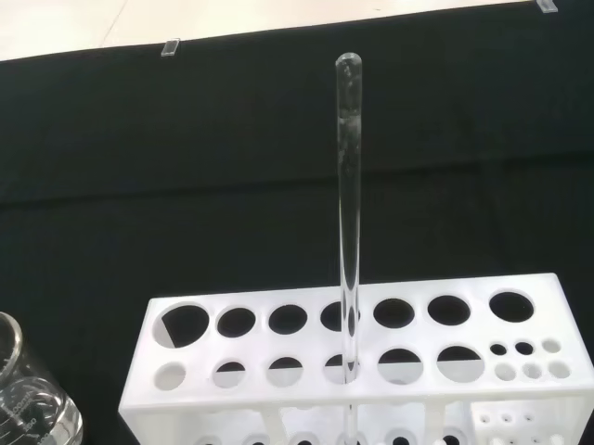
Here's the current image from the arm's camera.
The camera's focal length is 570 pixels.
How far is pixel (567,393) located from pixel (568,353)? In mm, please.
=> around 20 millimeters
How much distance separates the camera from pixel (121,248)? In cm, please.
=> around 49.1 centimeters
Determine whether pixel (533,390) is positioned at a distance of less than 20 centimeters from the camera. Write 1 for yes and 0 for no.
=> 0
